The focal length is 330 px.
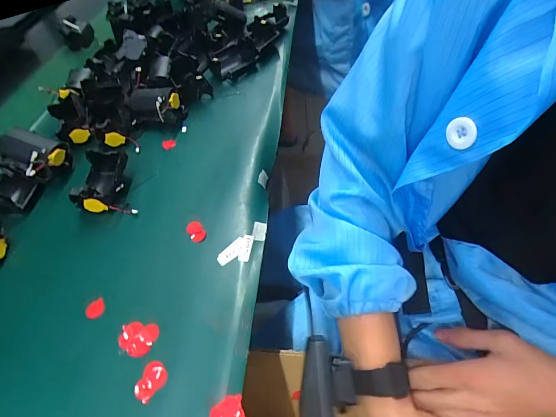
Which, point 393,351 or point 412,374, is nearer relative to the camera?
point 393,351

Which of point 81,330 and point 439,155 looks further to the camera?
point 81,330

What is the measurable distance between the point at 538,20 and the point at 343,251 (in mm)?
203

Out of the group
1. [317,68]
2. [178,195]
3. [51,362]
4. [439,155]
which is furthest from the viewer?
[317,68]

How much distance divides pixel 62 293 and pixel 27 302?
0.108 feet

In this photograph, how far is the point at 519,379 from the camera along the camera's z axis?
0.945ft

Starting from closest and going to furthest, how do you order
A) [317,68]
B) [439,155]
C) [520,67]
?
[520,67]
[439,155]
[317,68]

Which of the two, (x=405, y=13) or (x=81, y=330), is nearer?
(x=405, y=13)

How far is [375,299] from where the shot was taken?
0.946 ft

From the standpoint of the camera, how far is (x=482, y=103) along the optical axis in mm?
198

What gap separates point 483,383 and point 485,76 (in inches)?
10.14

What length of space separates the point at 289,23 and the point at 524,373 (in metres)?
0.618

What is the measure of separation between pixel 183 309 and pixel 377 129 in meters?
0.230

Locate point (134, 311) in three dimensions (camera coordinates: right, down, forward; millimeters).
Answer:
(-130, 93, 300)

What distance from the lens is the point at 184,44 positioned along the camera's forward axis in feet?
1.815

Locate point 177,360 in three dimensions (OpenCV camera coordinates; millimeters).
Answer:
(-81, 123, 270)

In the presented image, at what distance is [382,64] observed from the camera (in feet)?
0.883

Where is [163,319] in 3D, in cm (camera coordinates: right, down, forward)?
(-10.1, 9.7, 29.2)

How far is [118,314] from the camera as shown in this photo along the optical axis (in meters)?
0.300

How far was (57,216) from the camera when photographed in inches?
14.88

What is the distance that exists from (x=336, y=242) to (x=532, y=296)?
159 mm

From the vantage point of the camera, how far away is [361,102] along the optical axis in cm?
28.5

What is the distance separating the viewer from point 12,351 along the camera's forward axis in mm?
285
